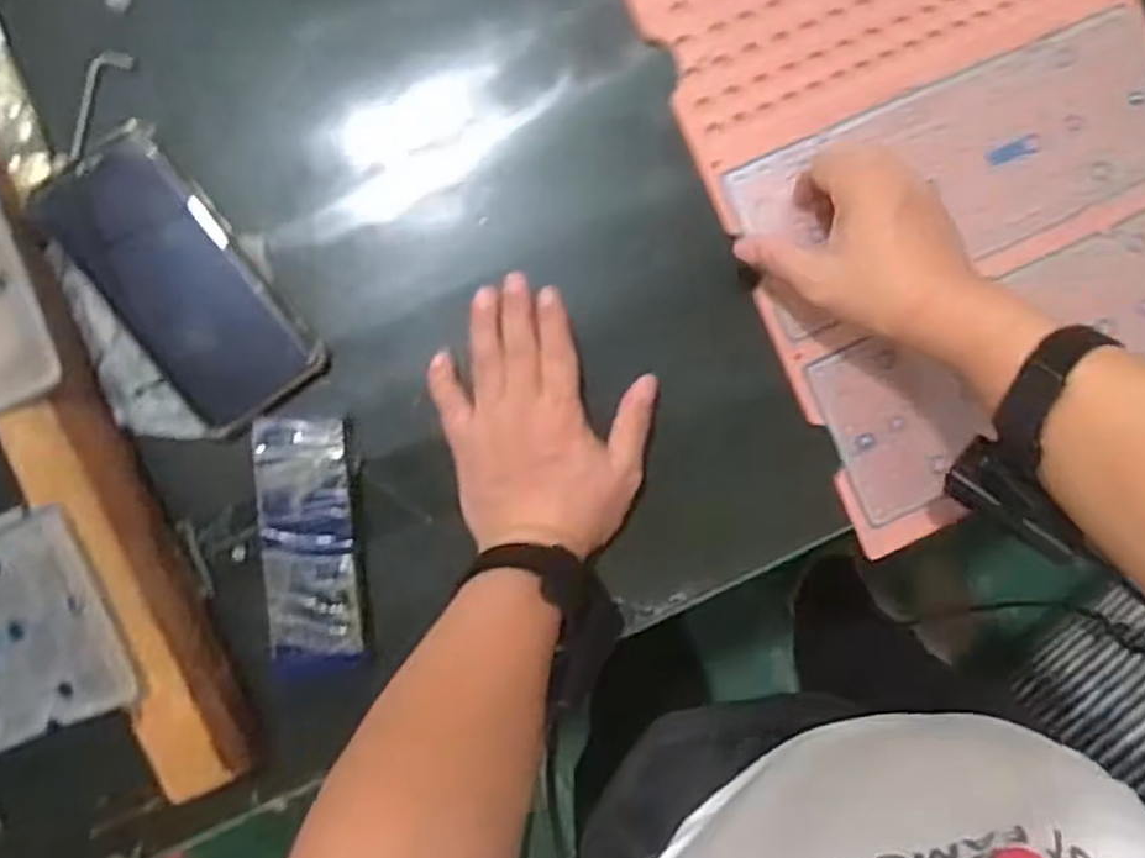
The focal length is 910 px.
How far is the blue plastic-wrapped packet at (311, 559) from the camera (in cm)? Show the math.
Edges: (296, 416), (318, 670)
Actual size across the view: about 14.3 cm
Apparent size = sqrt((318 - 296)^2 + (670 - 416)^2) = 255 px
Distance from the camera = focal length * actual size / apparent size = 910 * 14.3 / 255 = 51.0 cm
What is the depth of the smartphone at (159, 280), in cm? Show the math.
Edges: (73, 160), (276, 408)
Actual size across the view: about 17.4 cm
Apparent size = sqrt((276 - 73)^2 + (408 - 160)^2) = 320 px
Distance from the camera = focal length * actual size / apparent size = 910 * 17.4 / 320 = 49.5 cm
